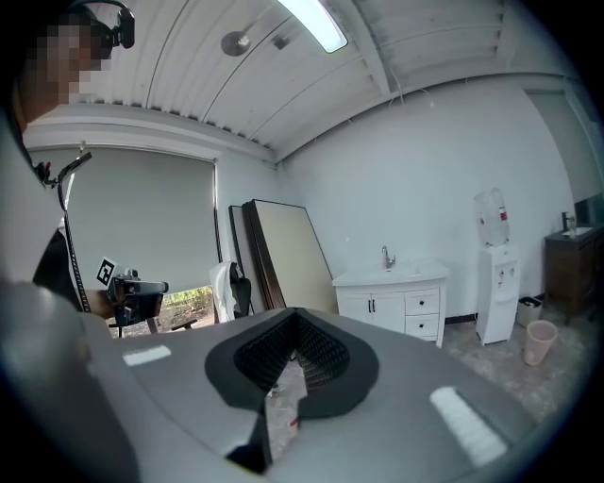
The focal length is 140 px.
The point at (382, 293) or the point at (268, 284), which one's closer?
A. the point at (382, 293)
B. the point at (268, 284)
A
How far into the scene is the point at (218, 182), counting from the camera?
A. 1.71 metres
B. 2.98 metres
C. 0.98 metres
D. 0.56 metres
A
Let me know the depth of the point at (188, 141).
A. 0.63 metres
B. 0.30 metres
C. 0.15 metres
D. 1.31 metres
D
